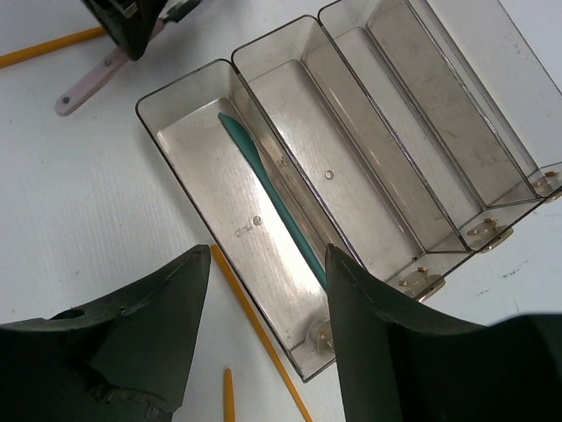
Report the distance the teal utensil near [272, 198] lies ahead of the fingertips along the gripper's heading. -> Approx. 121 mm
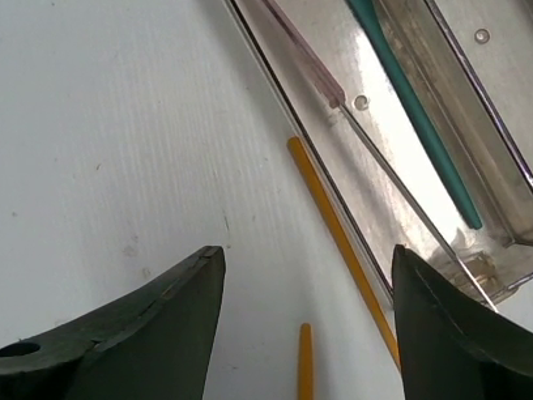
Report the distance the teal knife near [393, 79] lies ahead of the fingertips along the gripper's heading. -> Approx. 150 mm
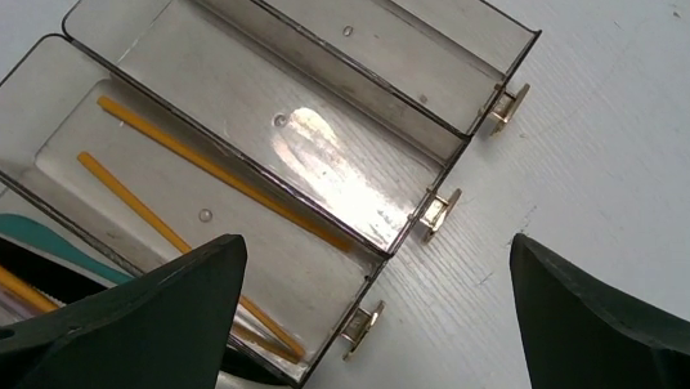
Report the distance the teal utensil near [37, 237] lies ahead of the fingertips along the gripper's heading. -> Approx. 89 mm
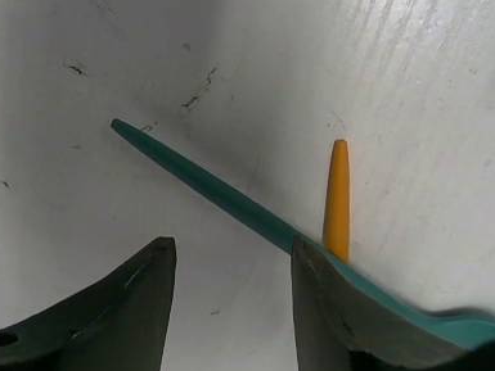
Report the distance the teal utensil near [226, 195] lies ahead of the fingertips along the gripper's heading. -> Approx. 21 mm
